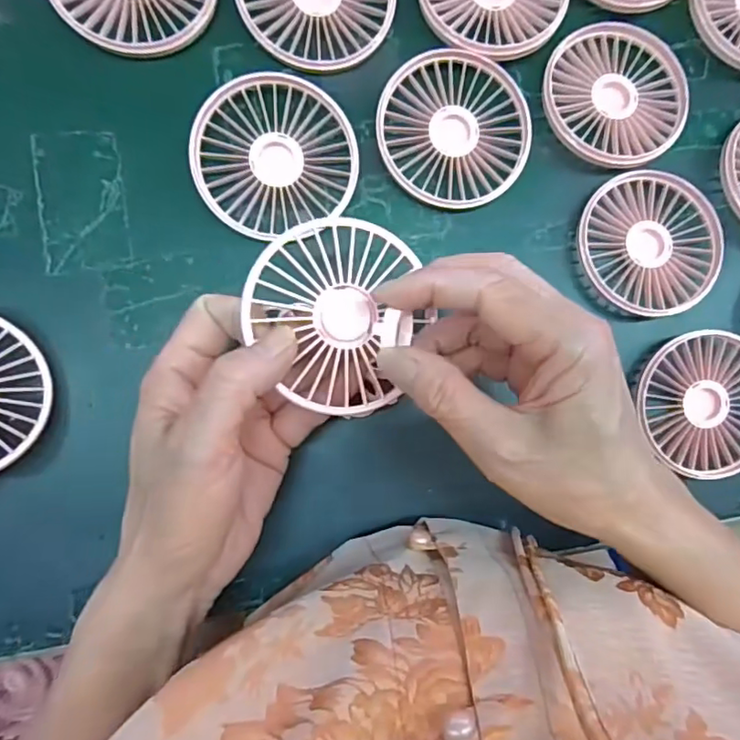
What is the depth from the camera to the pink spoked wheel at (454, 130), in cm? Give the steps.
Opposite edges: (453, 48), (453, 211)
Physical span across the view ≈ 9.5 cm
Span in pixels = 211 − 48 = 163 px
Focal length ≈ 580 px
Depth = focal length × physical span / span in pixels = 580 × 9.5 / 163 = 33.8 cm
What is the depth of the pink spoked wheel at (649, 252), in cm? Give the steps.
Opposite edges: (575, 243), (724, 243)
Physical span across the view ≈ 9.1 cm
Span in pixels = 724 − 575 = 149 px
Depth = focal length × physical span / span in pixels = 580 × 9.1 / 149 = 35.4 cm
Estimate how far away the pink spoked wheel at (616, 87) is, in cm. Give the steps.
Opposite edges: (616, 22), (616, 169)
Physical span across the view ≈ 9.0 cm
Span in pixels = 169 − 22 = 147 px
Depth = focal length × physical span / span in pixels = 580 × 9.0 / 147 = 35.5 cm
